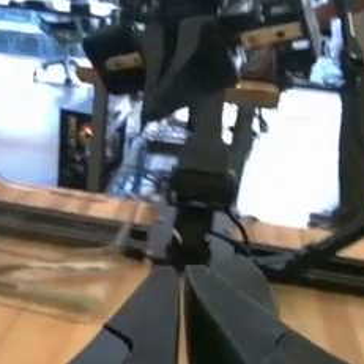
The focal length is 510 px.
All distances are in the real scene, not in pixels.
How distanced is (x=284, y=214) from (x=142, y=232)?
84.06 inches

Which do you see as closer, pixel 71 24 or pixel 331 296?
pixel 331 296

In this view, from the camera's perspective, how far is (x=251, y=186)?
3114 mm

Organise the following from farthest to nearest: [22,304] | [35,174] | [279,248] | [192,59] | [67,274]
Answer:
[35,174] → [279,248] → [67,274] → [22,304] → [192,59]

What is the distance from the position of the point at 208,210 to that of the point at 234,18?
0.379 m

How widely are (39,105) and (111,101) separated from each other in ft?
7.505

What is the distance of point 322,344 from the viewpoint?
0.615m

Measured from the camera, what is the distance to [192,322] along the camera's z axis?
9.0 cm

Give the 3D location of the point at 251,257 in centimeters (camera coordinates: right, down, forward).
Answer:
(9.6, 10.8, 73.3)

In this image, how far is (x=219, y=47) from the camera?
0.368 metres

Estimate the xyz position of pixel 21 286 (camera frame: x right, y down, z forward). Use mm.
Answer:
(-203, 131, 624)

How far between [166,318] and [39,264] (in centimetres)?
63.6

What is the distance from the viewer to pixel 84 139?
2602 mm

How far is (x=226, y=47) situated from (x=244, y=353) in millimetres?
324

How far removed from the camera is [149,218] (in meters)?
0.831

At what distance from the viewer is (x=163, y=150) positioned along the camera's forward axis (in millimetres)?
2969

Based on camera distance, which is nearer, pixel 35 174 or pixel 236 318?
pixel 236 318

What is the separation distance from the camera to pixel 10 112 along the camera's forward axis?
388.0cm

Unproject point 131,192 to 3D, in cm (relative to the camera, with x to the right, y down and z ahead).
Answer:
(-25.8, 5.6, 255.5)

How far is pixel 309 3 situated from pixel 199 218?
403 mm

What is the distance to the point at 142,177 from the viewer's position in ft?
8.858

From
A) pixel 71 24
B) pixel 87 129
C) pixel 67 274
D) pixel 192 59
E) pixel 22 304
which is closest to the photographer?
pixel 192 59

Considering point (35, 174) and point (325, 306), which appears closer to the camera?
point (325, 306)
